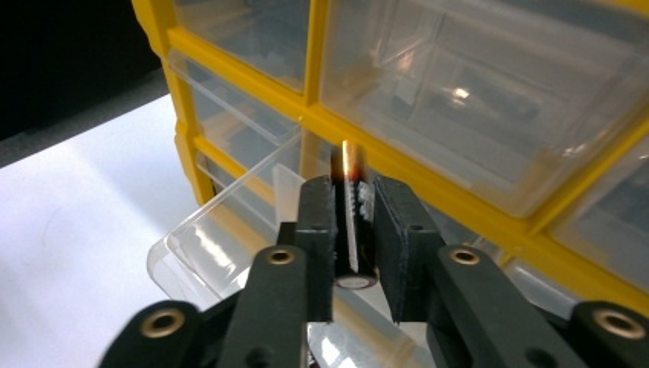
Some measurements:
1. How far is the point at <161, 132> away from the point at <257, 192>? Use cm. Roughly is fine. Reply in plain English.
Around 35cm, point to point.
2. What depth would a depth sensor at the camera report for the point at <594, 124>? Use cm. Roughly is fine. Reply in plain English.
Depth: 10cm.
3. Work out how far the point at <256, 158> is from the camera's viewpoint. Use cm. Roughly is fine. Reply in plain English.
I'd estimate 24cm.
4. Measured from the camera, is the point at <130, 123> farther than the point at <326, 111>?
Yes
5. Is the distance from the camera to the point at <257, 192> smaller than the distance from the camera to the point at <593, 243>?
No
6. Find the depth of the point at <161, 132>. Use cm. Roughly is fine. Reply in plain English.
Close to 46cm.
